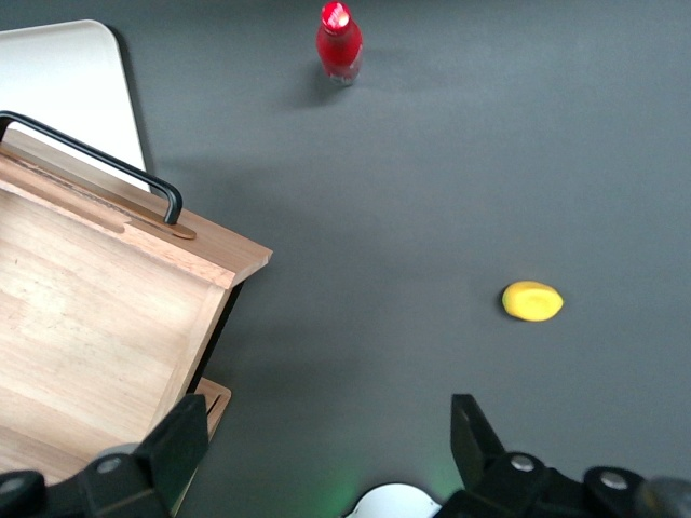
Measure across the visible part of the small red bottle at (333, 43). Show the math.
True span ~ 4.9 cm
Endpoints: (316, 43), (362, 43)
Apparent span = 362 - 316 = 46 px
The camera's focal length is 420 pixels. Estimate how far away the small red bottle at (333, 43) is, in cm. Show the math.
Distance from the camera = focal length * true span / apparent span = 420 * 4.9 / 46 = 44.7 cm
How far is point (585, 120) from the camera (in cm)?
58.8
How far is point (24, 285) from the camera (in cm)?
42.4
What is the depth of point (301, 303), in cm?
63.9
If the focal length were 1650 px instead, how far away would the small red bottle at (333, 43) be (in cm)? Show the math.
Distance from the camera = focal length * true span / apparent span = 1650 * 4.9 / 46 = 175.8 cm
